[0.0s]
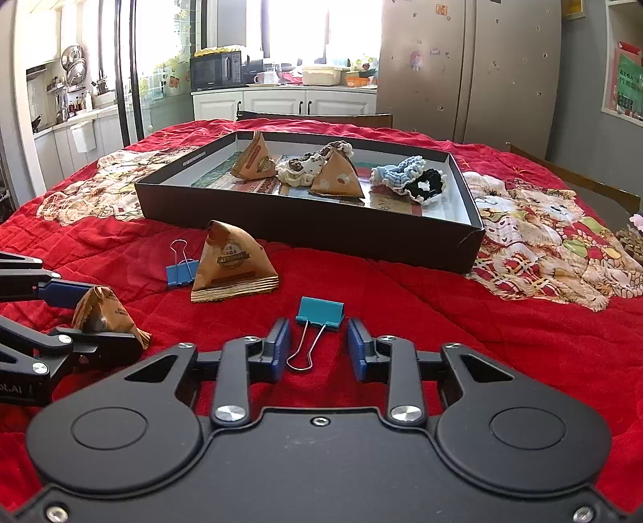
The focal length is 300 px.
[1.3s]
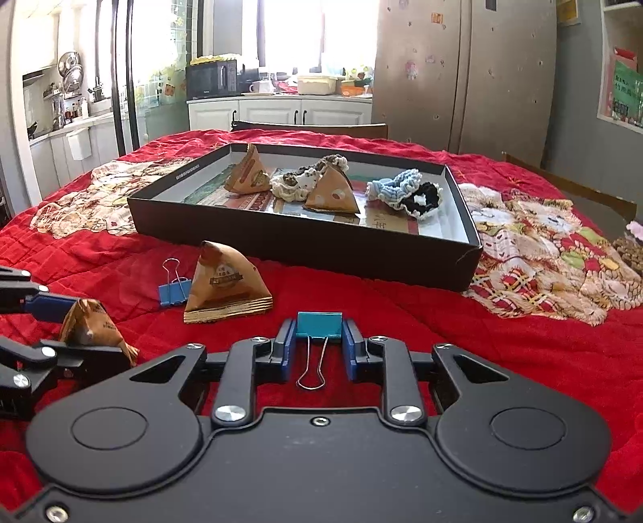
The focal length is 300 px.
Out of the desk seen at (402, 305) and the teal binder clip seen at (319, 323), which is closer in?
The teal binder clip
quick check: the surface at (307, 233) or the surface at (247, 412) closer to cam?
The surface at (247, 412)
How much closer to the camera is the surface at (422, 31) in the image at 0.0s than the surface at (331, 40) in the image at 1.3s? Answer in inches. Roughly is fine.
31 inches
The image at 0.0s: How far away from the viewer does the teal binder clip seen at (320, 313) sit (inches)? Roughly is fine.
About 7 inches
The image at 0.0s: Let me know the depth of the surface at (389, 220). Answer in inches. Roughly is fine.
About 8 inches
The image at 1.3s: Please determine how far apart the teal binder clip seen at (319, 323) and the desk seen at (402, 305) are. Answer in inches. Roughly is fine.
About 3 inches
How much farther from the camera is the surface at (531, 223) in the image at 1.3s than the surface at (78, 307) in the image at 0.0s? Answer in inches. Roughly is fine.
8 inches
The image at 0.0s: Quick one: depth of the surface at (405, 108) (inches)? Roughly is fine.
About 50 inches
